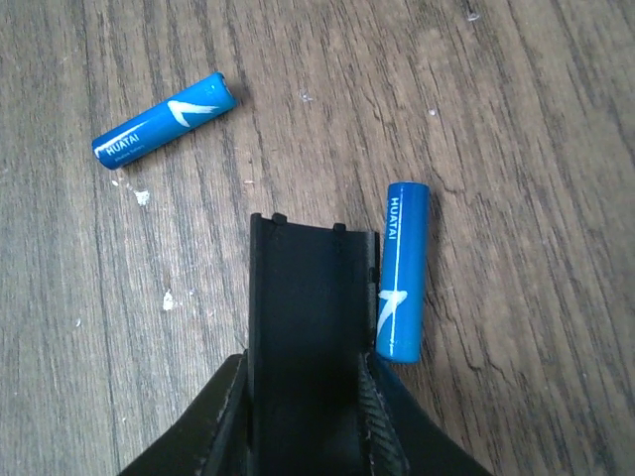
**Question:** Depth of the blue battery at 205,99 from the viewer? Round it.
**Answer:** 4 inches

